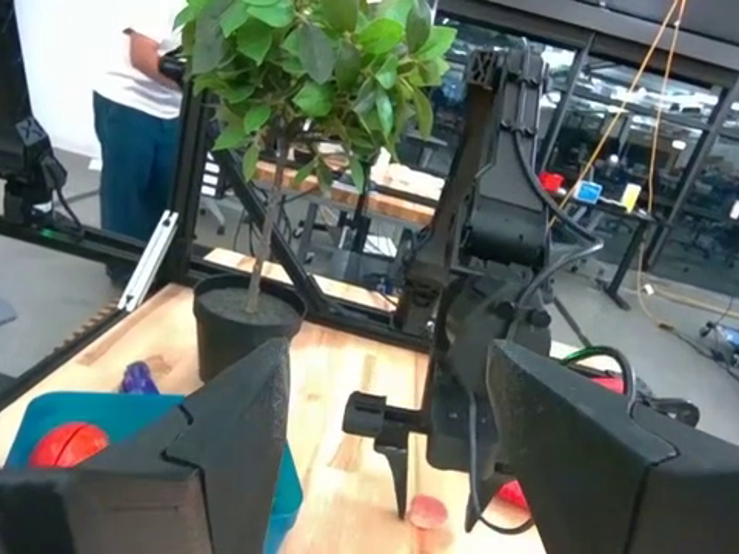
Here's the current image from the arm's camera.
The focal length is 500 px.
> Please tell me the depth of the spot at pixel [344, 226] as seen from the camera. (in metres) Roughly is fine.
3.2 m
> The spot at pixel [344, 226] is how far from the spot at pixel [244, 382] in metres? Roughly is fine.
3.1 m
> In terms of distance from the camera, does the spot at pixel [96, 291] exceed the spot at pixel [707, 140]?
No
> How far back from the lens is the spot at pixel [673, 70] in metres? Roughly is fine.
4.0 m
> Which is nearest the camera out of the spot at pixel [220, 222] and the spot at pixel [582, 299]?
The spot at pixel [220, 222]
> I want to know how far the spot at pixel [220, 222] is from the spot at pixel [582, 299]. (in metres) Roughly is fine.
2.9 m
